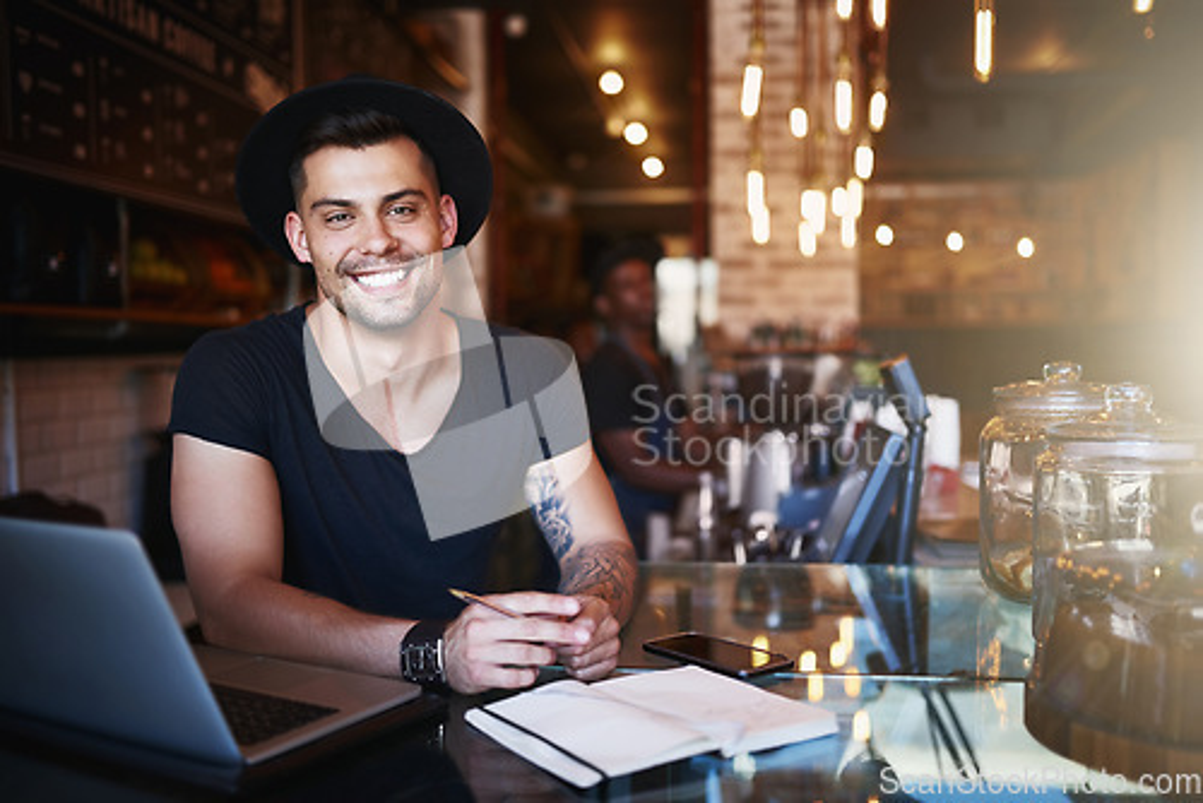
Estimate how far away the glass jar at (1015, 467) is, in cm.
149.6
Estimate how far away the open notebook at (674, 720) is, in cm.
97.5
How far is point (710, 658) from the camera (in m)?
1.260
